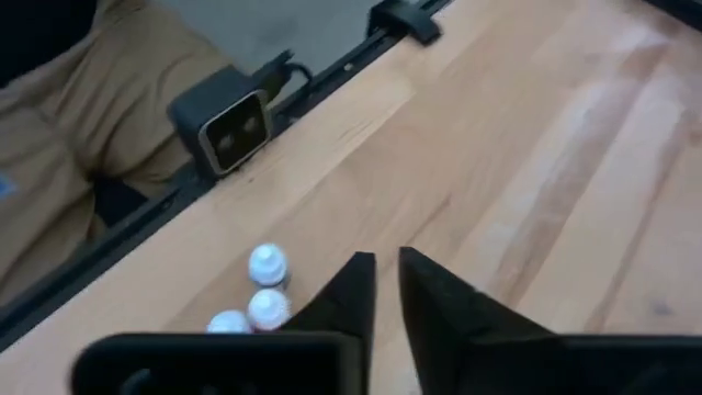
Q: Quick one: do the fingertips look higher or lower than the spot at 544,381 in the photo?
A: Higher
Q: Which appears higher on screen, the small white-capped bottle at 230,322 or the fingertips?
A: The fingertips
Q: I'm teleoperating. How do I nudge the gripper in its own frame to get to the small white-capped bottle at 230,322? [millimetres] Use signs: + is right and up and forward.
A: (-60, -42, 23)
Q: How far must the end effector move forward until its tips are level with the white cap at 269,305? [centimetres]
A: 2.8
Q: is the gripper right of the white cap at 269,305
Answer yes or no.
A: Yes
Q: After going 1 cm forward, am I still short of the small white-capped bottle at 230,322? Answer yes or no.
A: Yes
